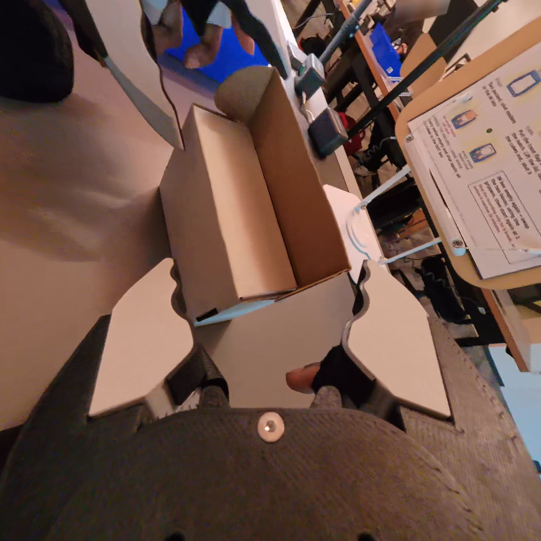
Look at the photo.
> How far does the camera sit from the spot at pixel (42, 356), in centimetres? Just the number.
15.1
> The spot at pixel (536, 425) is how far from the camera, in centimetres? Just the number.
307.2
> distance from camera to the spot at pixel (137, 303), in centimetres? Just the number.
8.8
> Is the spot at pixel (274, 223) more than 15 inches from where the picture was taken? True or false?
False
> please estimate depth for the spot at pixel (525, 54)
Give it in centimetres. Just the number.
31.3
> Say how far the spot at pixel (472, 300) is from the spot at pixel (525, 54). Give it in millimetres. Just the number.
1320
